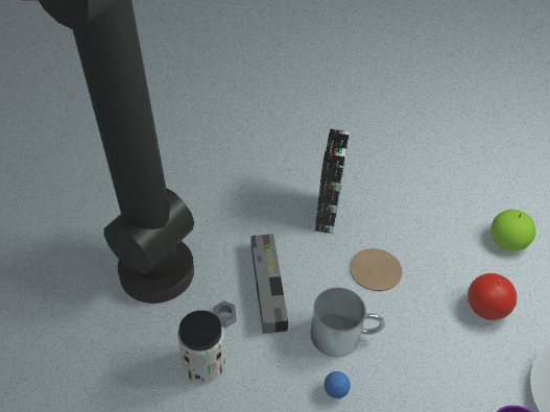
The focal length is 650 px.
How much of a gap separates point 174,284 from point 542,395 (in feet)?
2.103

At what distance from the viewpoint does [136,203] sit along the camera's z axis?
102.7cm

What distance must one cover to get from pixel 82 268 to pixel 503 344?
30.49 inches

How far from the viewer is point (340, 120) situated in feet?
5.055

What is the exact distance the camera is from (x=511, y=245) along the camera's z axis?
4.103ft

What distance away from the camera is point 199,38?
175.5 centimetres

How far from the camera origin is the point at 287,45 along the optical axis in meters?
1.742

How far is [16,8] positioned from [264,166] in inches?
37.02

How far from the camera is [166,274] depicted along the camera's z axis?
117.6 cm

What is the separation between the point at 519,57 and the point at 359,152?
59.0 centimetres

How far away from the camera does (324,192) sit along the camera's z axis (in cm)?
122.3

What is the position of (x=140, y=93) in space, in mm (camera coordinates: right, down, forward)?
(-186, -156, 900)

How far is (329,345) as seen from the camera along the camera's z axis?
109.8 centimetres

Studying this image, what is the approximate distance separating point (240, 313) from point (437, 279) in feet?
1.240

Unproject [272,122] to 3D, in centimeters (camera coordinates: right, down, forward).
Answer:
(-0.5, -19.5, 152.9)

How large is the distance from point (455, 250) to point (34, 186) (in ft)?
2.864

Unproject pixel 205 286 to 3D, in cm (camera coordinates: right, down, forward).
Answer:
(-13.0, 14.9, 121.1)

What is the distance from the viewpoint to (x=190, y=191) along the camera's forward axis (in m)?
1.372
